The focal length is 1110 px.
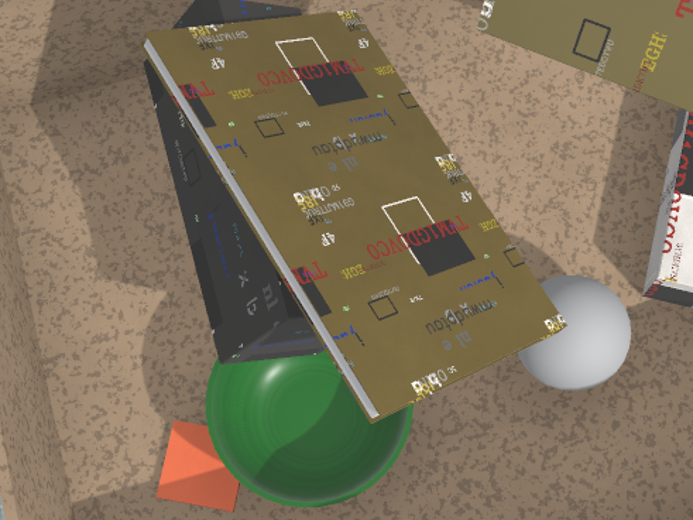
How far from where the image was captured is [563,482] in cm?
67.7

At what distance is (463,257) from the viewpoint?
0.615m

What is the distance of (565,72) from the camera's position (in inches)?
29.94

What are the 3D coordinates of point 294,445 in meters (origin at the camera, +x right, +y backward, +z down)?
(-0.032, -0.685, 0.115)

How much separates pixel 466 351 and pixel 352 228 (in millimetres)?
88

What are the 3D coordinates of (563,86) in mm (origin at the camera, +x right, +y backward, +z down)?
(148, -757, -118)

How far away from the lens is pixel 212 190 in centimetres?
61.7

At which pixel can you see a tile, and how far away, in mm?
(196, 471), 681 mm

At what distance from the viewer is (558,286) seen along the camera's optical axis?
2.145 feet

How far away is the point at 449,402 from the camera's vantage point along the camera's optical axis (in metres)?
0.695

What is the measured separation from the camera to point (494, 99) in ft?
2.480

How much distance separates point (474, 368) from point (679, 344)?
194mm

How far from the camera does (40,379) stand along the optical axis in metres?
0.692

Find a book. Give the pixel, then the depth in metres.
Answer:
(354, 202), 0.593 metres

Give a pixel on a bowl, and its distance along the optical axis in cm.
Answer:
(298, 431), 68.8 cm
